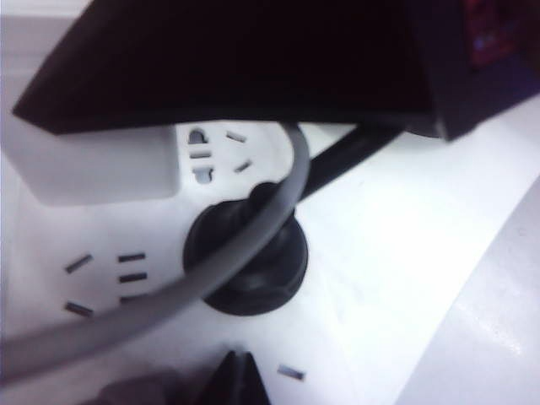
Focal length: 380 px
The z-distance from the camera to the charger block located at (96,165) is 4.1in.
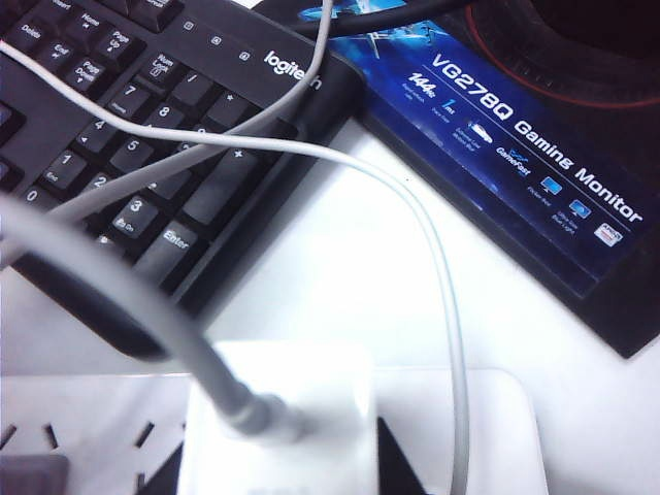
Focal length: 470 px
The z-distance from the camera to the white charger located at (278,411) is 2.8in.
